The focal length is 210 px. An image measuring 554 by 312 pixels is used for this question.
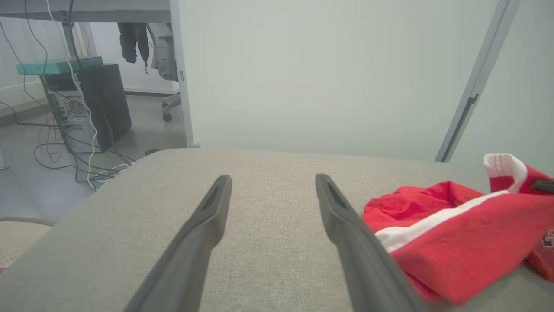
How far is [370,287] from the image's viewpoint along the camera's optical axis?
5.7 centimetres

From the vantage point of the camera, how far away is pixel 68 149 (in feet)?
3.95

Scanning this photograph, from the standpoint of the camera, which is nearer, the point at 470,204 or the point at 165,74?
the point at 470,204

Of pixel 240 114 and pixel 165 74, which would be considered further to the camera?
pixel 165 74

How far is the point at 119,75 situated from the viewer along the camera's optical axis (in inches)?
57.41

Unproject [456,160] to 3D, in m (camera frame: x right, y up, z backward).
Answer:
(0.716, 0.028, -0.832)

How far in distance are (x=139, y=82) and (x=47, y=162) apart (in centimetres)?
193.6

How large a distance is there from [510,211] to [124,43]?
2418 mm

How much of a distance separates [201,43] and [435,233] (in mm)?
782

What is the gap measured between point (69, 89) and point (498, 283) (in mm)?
1657

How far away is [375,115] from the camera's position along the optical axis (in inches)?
30.17

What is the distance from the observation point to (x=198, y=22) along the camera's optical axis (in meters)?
0.65

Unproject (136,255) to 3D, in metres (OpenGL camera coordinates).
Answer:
(-0.159, -0.100, -0.236)

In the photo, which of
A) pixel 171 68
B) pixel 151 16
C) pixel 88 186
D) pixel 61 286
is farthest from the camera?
pixel 171 68

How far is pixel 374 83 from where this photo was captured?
28.21 inches

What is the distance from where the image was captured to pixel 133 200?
323 mm

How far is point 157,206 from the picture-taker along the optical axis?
0.31m

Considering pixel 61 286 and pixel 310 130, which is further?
pixel 310 130

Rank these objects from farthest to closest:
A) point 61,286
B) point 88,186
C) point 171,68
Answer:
point 171,68 → point 88,186 → point 61,286

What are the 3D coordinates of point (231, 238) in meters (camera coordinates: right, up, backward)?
(-0.056, -0.088, -0.260)

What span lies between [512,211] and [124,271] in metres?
0.40

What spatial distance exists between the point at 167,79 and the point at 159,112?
1.453ft

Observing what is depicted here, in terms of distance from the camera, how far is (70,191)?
3.050 ft
